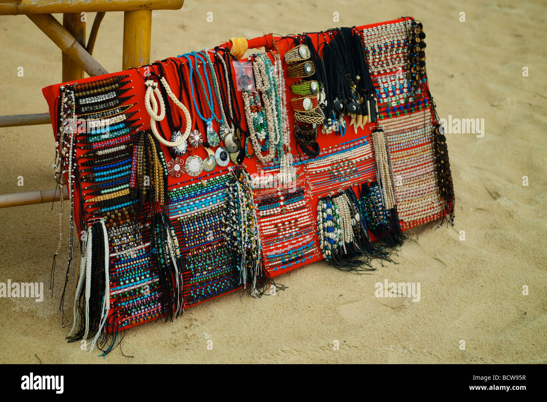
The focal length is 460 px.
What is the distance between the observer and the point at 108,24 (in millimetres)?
4895

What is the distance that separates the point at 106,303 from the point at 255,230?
0.78 m

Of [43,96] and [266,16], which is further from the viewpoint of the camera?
[266,16]

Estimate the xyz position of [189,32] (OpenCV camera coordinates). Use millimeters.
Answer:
(-873, -1766, 4852)

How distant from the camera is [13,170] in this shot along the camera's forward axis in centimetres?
328

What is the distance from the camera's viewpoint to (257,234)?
238cm

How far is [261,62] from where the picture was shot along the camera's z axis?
2299 millimetres

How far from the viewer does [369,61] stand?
261cm

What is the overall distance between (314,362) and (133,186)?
3.72 feet

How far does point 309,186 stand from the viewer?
2.57 meters

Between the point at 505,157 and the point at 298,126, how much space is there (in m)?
2.03

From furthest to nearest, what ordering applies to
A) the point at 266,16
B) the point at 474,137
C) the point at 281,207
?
the point at 266,16 → the point at 474,137 → the point at 281,207

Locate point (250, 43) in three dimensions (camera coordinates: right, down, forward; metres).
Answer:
(-0.11, -0.78, 2.30)

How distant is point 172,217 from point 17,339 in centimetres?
88

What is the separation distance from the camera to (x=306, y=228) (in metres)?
2.58

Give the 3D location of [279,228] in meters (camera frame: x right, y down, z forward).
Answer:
(0.03, 0.15, 2.50)

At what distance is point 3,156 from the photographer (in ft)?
11.1

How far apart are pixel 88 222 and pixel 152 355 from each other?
66 cm

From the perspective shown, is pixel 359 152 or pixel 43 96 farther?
pixel 43 96

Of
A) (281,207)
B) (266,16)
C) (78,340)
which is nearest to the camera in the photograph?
(78,340)

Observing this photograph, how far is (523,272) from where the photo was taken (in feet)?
8.67

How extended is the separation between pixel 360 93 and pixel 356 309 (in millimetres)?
1182
